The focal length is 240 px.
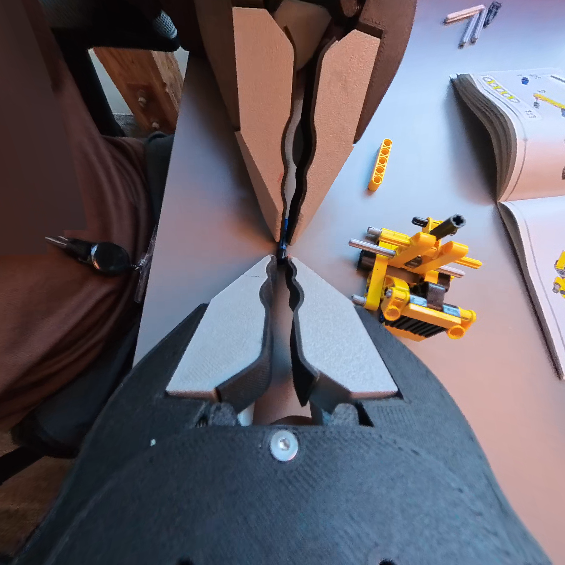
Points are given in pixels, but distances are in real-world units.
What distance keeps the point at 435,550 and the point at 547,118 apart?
246mm

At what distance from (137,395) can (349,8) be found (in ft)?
0.523

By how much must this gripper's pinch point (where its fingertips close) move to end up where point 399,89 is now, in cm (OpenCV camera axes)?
(9.6, -14.3, 4.0)

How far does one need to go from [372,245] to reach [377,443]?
0.115 metres

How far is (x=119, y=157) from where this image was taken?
0.833 feet

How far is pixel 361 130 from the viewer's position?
0.120m

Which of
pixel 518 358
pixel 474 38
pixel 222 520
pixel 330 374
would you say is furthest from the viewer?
pixel 474 38

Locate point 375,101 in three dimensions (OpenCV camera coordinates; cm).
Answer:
(4.5, -8.8, 11.5)

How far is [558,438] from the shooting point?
136 millimetres

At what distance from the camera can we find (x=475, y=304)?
0.153 meters

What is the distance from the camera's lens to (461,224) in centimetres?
11.3

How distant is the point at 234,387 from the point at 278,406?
0.081 meters

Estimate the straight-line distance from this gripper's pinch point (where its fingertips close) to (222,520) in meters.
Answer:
0.125

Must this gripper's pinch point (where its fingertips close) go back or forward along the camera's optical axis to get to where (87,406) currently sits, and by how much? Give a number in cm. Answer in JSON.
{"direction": "forward", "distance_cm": 8.1}

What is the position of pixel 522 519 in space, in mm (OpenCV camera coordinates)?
(128, 126, 126)

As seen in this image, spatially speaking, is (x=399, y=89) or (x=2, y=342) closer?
(x=2, y=342)

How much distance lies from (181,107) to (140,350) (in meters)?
0.178

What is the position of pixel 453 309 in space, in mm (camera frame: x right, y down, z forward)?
(81, 13, 112)

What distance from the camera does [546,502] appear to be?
12.8cm

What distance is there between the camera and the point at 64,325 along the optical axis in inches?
7.63

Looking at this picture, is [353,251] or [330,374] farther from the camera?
[353,251]

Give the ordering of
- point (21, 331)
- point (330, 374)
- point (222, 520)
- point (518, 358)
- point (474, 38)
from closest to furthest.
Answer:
1. point (222, 520)
2. point (330, 374)
3. point (518, 358)
4. point (21, 331)
5. point (474, 38)

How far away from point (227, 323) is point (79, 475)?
0.164 ft

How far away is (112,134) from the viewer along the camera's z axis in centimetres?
40.9

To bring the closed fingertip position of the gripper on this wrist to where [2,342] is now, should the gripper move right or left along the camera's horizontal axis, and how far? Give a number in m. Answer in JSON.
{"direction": "left", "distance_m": 0.194}

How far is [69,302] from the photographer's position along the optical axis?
0.649 feet

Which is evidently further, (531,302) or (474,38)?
(474,38)
